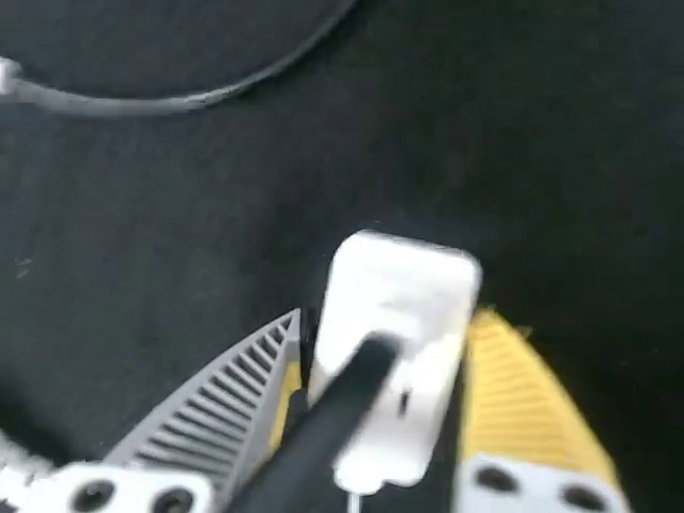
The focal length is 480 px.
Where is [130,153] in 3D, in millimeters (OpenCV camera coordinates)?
(-51, -25, 124)

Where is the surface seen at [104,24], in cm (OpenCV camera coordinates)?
(-5.7, -5.7, 12.3)

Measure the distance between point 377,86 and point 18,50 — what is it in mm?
92

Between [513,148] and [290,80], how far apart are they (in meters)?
0.056

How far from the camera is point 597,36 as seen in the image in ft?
0.373

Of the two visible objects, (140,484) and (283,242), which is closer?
(140,484)

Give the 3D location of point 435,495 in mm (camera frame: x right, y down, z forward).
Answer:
(26, 62, 123)

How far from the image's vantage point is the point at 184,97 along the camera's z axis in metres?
0.122

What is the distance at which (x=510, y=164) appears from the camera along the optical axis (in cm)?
11.7

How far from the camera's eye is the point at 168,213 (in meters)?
0.124

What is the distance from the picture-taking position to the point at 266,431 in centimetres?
9.3

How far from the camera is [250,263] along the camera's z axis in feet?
0.405

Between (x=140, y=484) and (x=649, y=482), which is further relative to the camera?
(x=649, y=482)

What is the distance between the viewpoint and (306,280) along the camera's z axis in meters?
0.123

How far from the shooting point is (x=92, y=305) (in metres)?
0.127

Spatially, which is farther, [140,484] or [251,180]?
[251,180]

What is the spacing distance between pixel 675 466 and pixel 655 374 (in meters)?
0.024

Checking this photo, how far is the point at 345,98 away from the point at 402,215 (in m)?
0.032

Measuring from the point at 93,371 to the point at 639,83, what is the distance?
153mm

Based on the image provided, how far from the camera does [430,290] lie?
0.108 metres

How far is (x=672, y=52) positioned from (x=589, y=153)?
0.030m
